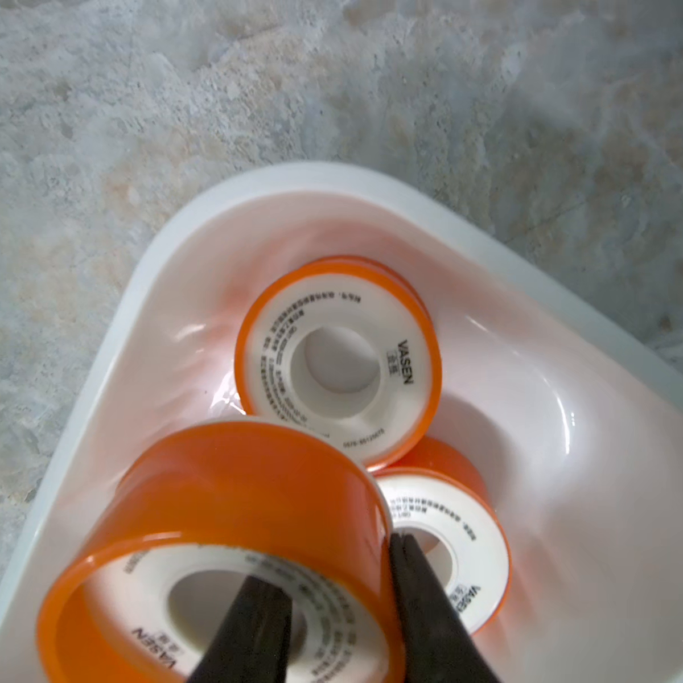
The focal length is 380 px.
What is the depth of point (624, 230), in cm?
13.4
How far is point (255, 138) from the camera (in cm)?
13.9
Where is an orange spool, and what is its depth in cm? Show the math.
Pixel: (246, 489)
Opposite edges: (81, 551), (386, 551)
Apparent size = 386 - 81 = 305 px
True size ≈ 5.5 cm
Distance from the camera = focal length · true size / apparent size = 380 · 5.5 / 305 = 6.9 cm
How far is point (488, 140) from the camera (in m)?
0.132
